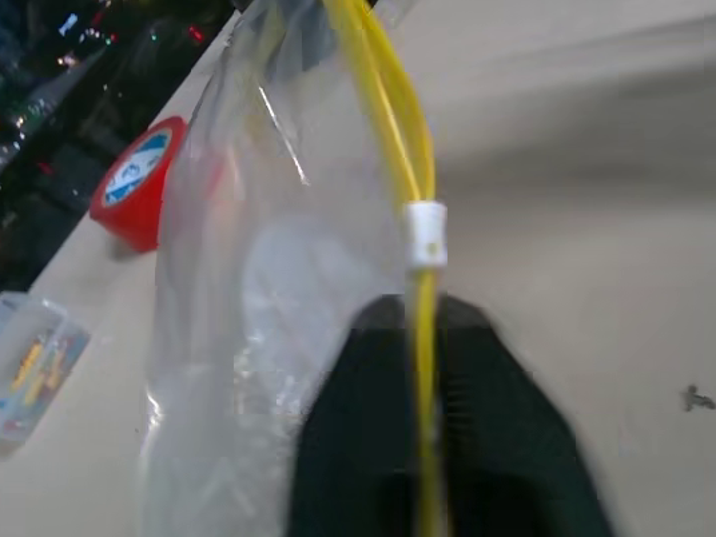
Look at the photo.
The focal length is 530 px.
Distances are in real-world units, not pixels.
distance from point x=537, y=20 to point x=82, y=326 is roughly 38.2 cm
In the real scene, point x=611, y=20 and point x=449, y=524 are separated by 24.7 cm, point to point.
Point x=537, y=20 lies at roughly 27.1 cm from the camera.
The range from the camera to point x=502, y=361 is 7.1 cm.
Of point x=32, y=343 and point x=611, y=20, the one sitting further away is point x=32, y=343.
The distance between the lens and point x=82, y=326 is 41.0 cm.
